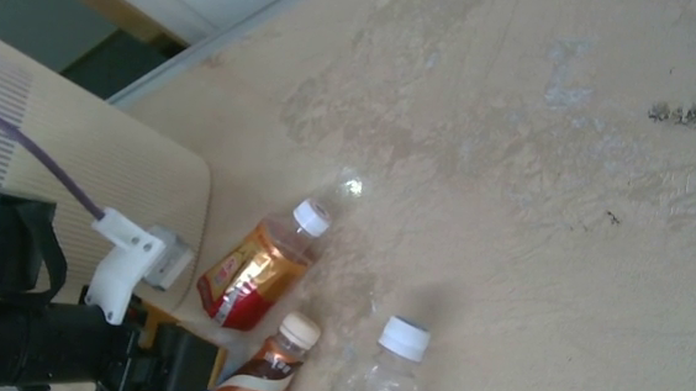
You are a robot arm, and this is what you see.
Prompt: How wide does the red-and-gold bottle seen at x=259, y=270 measure?
Response: Around 5.4 centimetres, I'd say.

Prompt: The red-and-gold bottle seen at x=259, y=270 length?
Response: Around 13.1 centimetres, longest side.

Prompt: Next, the distance between the table seen at x=525, y=137 and the red-and-gold bottle seen at x=259, y=270.
Response: Approximately 22.9 centimetres.

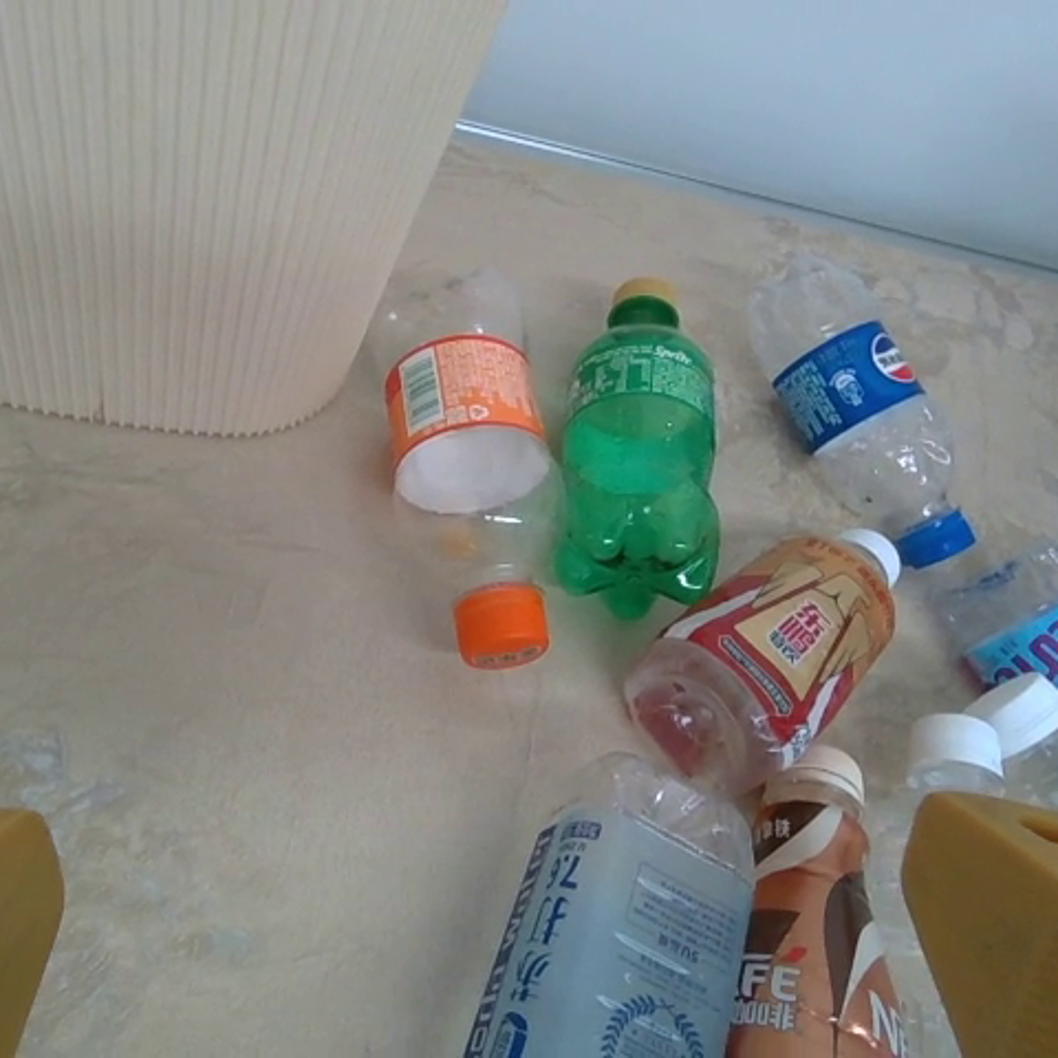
Prompt: How wide does the green bottle seen at x=640, y=441 measure?
Response: Around 6.0 centimetres, I'd say.

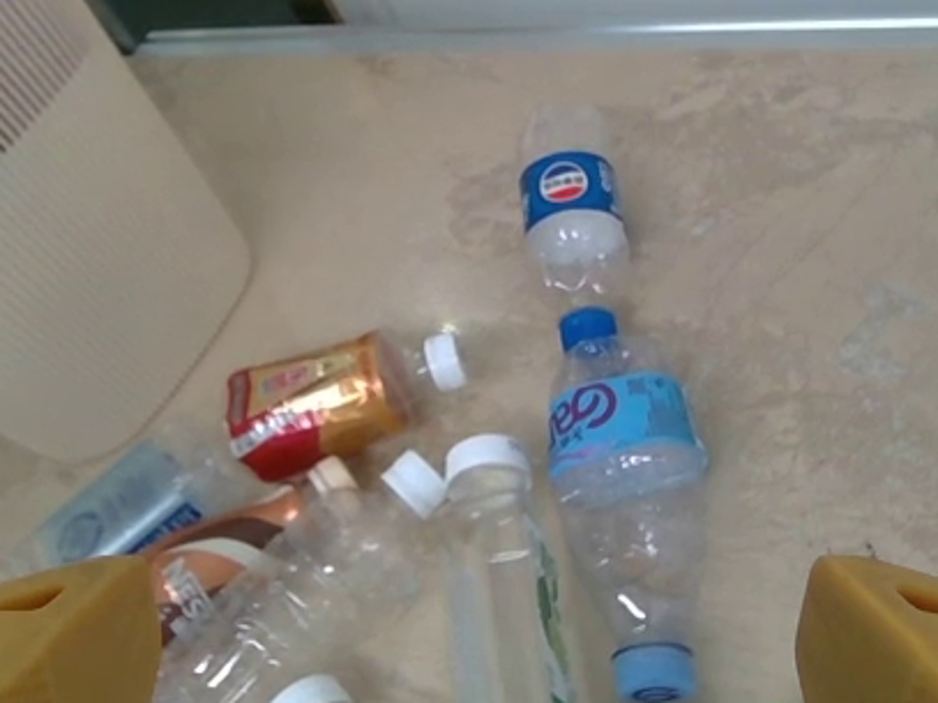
Prompt: How wide does the blue-labelled bottle seen at x=625, y=439 measure?
Response: Around 6.3 centimetres, I'd say.

